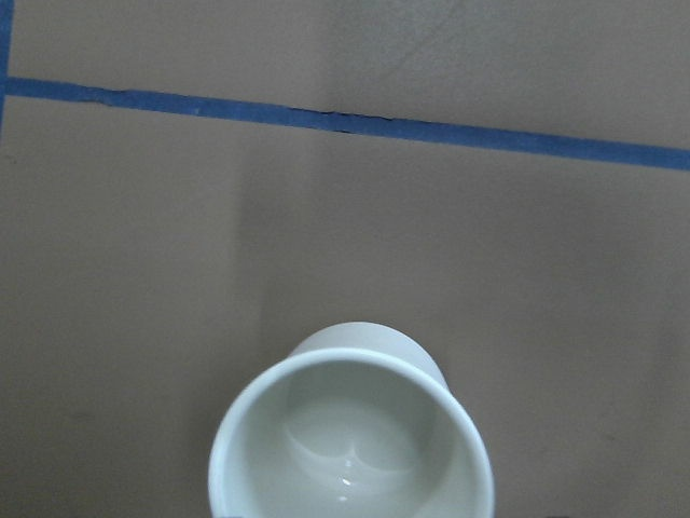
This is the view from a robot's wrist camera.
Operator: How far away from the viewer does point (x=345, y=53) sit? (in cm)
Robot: It's about 25.1 centimetres away.
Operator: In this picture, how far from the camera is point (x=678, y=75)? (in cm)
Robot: 23.7 centimetres, roughly.
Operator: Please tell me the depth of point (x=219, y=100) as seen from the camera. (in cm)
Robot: Estimated at 25.7 centimetres.
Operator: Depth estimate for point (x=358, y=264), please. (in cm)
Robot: Estimated at 25.4 centimetres.
